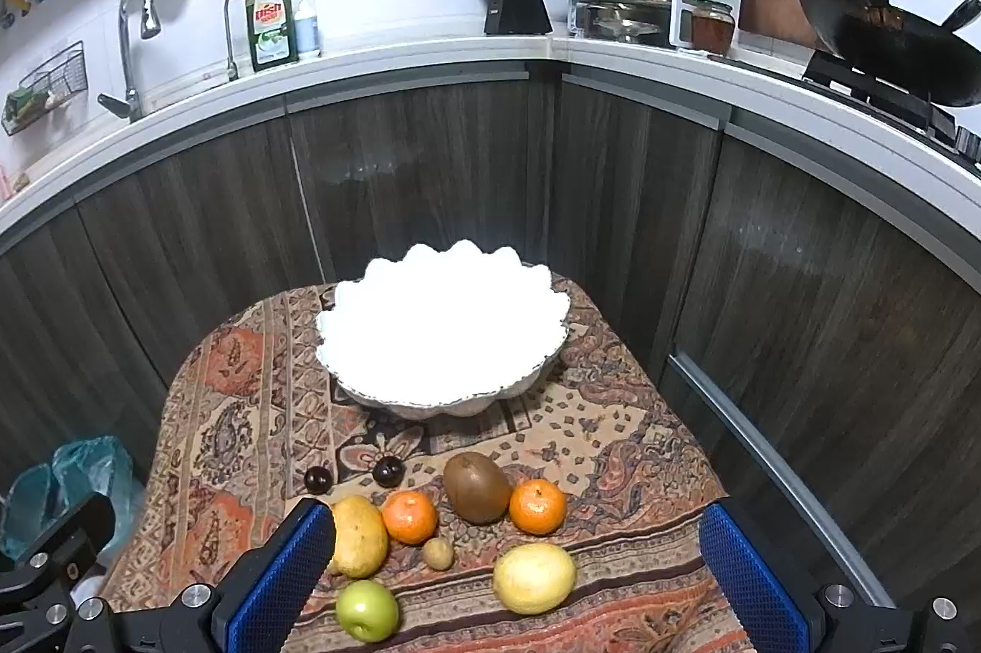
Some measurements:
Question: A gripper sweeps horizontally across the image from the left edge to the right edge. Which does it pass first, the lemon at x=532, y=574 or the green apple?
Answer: The green apple.

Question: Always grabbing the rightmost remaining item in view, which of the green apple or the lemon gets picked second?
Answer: The green apple.

